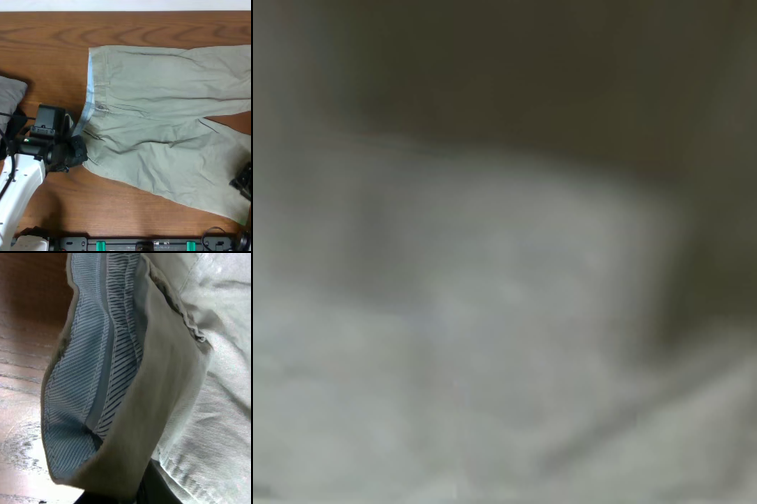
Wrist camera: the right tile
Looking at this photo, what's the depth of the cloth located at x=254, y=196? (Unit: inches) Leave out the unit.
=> 4.3
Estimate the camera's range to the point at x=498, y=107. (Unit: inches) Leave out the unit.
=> 3.9
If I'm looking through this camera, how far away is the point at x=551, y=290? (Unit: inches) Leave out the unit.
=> 4.3
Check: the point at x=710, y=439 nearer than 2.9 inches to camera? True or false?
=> false
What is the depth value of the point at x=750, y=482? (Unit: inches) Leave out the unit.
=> 4.7
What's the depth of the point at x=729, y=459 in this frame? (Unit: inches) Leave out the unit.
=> 4.6
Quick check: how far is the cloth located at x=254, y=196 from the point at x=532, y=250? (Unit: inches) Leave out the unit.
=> 1.3
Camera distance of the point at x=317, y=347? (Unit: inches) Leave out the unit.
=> 4.7
